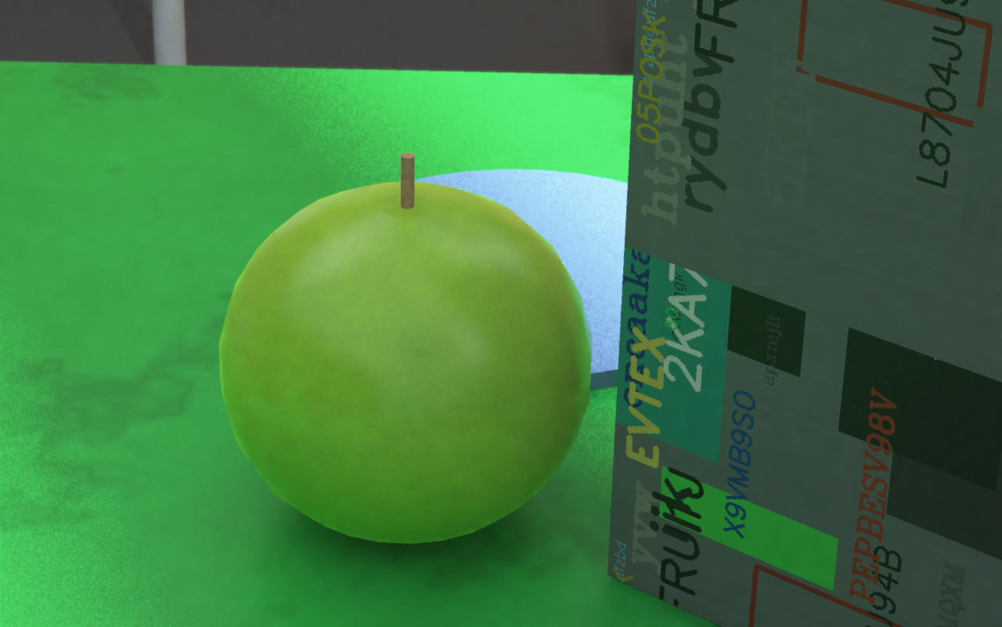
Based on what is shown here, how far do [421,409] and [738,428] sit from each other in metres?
0.055

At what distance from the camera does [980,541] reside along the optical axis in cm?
40.5

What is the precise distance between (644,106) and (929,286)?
5.8 centimetres

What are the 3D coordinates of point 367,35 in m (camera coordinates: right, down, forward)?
(-0.127, -0.264, 2.351)

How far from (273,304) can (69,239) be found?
152 mm

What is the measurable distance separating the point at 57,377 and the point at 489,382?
12.7cm

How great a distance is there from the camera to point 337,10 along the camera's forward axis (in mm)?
2406

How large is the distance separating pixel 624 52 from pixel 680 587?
6.237 feet

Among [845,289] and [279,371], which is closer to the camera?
[845,289]

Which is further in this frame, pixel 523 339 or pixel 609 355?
pixel 609 355

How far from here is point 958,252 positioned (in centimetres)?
38.7

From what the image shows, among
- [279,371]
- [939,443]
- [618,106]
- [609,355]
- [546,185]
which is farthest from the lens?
[618,106]

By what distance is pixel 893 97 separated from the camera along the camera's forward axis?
1.258ft

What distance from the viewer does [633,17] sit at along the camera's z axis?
2.408 meters

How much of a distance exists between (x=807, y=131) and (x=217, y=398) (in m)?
0.170

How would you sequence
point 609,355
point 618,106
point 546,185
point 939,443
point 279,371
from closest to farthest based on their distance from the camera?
point 939,443 → point 279,371 → point 609,355 → point 546,185 → point 618,106

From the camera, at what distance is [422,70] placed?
89.75 inches

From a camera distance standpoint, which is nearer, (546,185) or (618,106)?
(546,185)

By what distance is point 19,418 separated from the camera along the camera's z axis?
50.9 cm

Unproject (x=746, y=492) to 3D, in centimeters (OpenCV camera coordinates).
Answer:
(4.3, 3.1, 43.3)

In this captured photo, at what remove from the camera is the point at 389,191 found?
0.459m

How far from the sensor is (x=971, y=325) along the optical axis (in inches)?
15.36

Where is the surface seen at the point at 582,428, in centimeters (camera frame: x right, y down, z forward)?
(1.7, 2.4, 51.1)
